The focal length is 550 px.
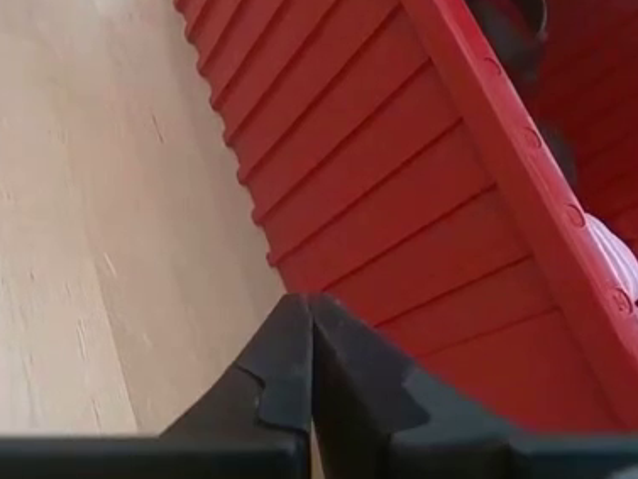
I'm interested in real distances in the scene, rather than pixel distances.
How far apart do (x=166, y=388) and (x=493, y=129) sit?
20.7cm

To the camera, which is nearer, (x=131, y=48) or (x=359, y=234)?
(x=359, y=234)

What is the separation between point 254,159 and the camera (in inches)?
13.97

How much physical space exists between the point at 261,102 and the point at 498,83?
0.166 meters

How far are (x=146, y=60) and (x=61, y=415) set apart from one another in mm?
245

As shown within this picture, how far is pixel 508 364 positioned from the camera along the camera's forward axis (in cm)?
23.2

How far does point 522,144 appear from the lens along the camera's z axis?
0.204 meters

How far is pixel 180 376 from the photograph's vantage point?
298mm

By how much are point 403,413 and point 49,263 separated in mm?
264

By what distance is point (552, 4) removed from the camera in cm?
60.0

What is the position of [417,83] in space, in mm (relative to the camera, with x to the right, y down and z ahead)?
(42, -68, 243)

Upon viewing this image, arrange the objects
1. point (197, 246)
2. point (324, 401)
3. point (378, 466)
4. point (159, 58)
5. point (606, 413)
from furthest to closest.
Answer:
point (159, 58) > point (197, 246) > point (606, 413) > point (324, 401) > point (378, 466)

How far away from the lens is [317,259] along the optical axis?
0.320 metres

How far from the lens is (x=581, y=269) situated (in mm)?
191

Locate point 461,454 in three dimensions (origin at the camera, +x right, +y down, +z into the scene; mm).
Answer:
(11, 17, 46)

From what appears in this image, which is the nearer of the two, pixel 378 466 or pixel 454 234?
pixel 378 466

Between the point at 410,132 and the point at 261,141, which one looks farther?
the point at 261,141

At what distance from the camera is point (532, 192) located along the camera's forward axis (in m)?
0.199

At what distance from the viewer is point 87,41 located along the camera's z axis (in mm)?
353

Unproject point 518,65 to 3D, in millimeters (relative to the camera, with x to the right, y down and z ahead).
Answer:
(169, -150, 486)

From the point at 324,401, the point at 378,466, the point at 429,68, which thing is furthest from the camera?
the point at 429,68

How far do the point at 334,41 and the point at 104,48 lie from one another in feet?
0.571

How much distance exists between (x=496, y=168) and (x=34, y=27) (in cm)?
29.7
